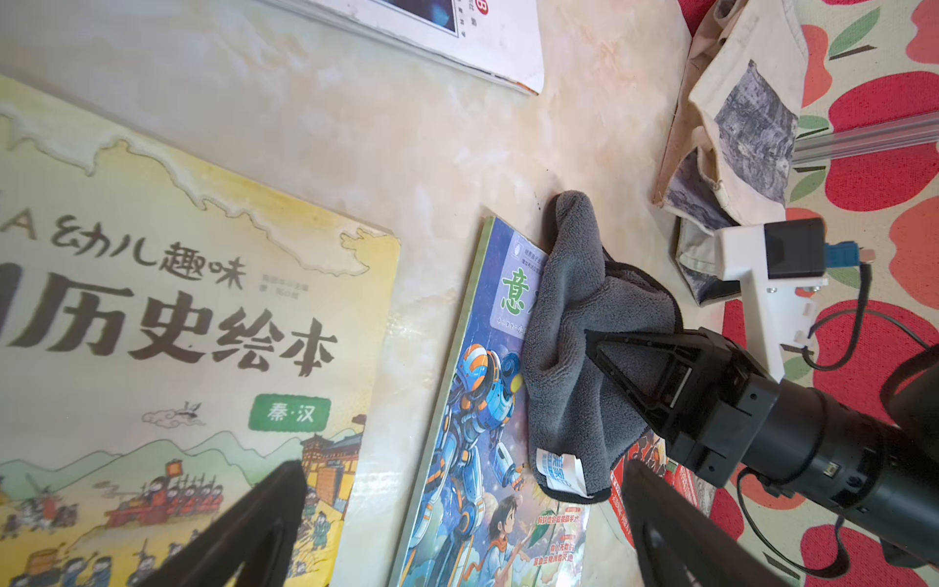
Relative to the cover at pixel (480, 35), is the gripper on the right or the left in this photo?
left
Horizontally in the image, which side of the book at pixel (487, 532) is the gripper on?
left
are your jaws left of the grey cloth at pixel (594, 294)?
Yes.
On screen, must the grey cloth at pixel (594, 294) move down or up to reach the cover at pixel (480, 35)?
up
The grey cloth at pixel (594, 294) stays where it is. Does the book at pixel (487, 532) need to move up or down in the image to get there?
up
